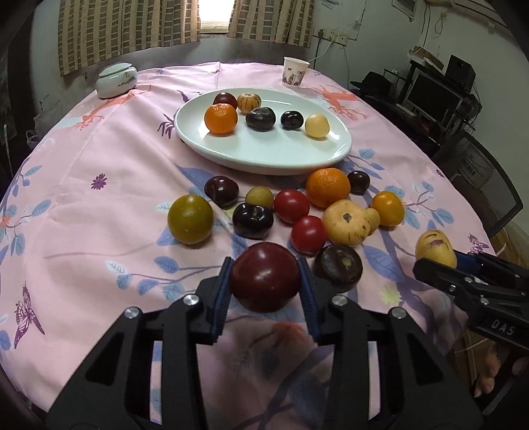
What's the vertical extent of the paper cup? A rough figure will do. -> 8 cm.
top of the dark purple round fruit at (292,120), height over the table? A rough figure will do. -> 3 cm.
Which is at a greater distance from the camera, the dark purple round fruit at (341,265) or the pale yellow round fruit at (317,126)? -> The pale yellow round fruit.
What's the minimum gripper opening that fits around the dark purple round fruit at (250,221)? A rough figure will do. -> 3 cm.
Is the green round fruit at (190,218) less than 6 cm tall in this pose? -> Yes.
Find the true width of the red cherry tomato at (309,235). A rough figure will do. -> 3 cm.
